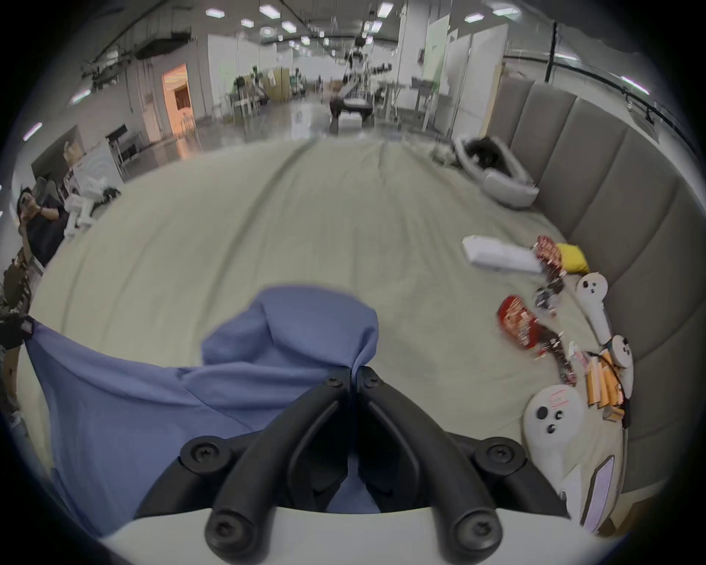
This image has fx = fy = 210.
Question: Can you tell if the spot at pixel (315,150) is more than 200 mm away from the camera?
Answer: Yes.

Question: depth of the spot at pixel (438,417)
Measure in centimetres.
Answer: 14.7

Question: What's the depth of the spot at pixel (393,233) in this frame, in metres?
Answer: 0.274

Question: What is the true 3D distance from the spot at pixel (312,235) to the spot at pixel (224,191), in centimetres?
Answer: 24.4

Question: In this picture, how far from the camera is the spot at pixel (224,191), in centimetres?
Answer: 33.7

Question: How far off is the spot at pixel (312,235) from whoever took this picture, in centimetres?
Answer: 26.4

